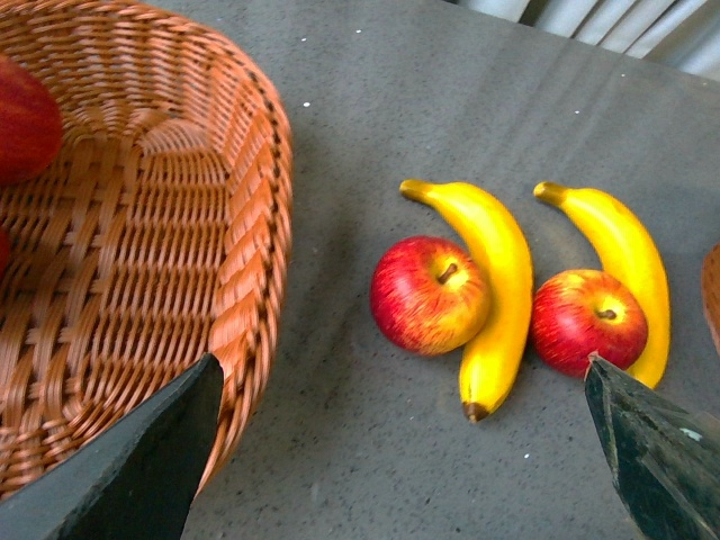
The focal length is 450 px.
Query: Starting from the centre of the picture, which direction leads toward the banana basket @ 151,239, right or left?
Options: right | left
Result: left
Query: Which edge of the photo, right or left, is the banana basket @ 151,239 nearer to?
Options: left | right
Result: left
